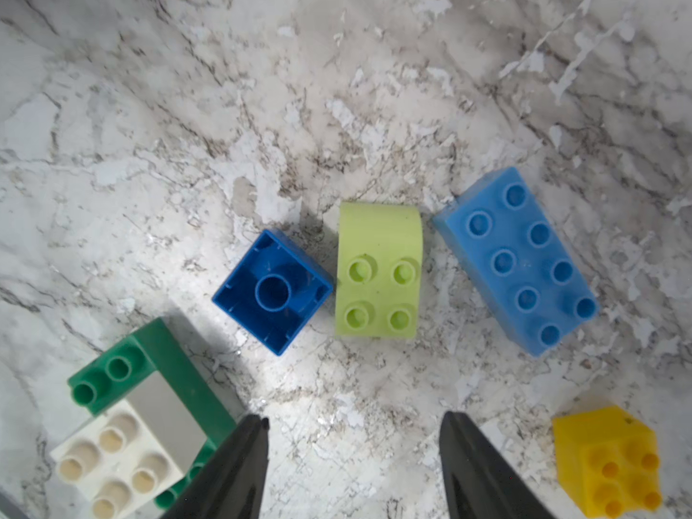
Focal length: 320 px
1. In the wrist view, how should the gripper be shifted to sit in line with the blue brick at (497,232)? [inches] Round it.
2 to the right, then 2 up
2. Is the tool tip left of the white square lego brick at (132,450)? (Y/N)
N
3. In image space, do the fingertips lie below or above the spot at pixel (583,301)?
below
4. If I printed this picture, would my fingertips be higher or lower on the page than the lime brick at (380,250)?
lower
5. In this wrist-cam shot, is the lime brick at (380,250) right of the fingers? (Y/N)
Y
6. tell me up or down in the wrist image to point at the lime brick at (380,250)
up
